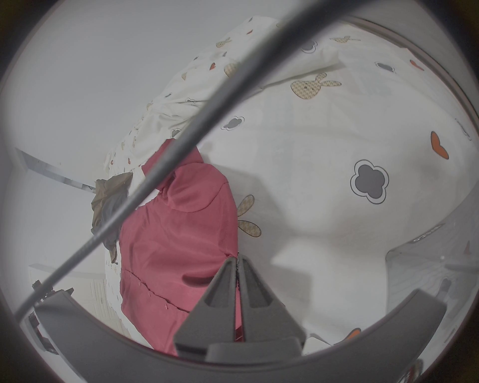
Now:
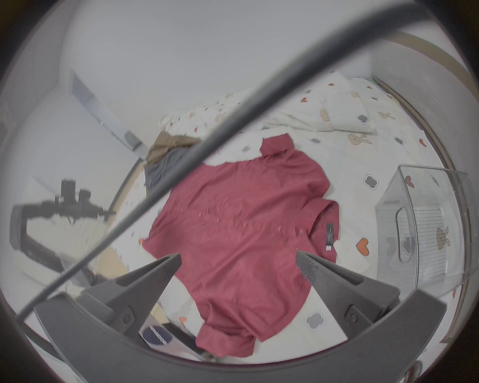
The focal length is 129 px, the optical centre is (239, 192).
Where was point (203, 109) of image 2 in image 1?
[128, 134]
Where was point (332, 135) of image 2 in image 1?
[262, 99]
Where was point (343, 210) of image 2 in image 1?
[305, 283]
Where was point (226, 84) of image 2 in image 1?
[142, 94]
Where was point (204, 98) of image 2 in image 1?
[130, 119]
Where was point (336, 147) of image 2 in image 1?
[271, 120]
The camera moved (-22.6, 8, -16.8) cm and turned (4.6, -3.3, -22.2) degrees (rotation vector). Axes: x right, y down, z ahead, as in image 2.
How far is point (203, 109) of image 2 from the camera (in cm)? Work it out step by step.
Match in image 1: (128, 134)
Lens distortion: too large to triangulate
Depth: about 89.4 cm
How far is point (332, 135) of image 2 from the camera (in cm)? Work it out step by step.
Match in image 1: (262, 99)
Lens distortion: too large to triangulate
Depth: about 38.7 cm
